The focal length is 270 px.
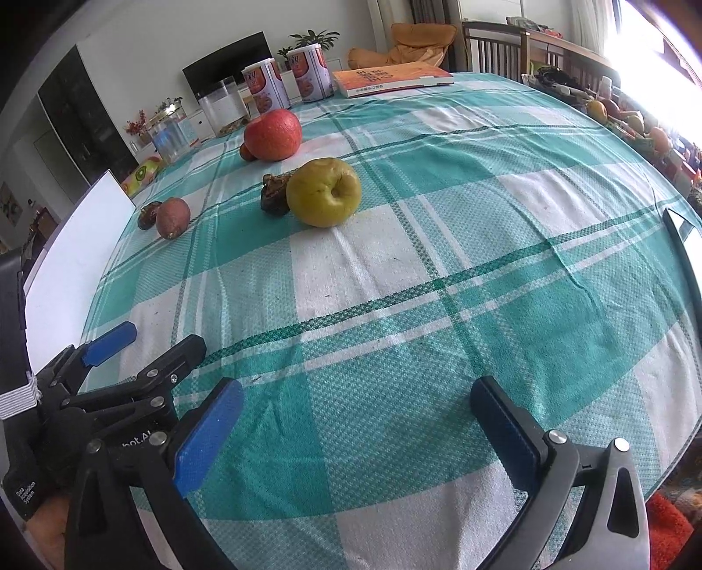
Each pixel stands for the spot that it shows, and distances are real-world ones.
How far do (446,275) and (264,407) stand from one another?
12.0 centimetres

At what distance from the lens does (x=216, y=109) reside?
375 mm

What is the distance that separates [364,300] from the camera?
5.78 inches

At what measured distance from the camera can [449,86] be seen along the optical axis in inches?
13.69

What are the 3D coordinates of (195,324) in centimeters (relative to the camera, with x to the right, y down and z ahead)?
(-11.0, 1.6, 16.3)

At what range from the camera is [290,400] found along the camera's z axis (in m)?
0.123

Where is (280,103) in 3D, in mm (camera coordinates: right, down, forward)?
(-141, -371, 390)

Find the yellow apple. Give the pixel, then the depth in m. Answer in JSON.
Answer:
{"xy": [325, 192], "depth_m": 0.155}

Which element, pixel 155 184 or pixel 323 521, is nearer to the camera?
pixel 323 521

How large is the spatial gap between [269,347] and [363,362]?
53 mm

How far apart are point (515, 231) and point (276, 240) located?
168 millimetres

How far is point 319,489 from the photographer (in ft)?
0.320

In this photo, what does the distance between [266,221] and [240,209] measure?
4.4 cm

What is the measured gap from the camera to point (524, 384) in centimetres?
10.3

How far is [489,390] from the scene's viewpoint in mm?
91

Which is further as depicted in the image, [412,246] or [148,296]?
[148,296]

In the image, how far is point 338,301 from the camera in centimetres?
15.0

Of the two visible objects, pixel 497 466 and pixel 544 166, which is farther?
pixel 544 166
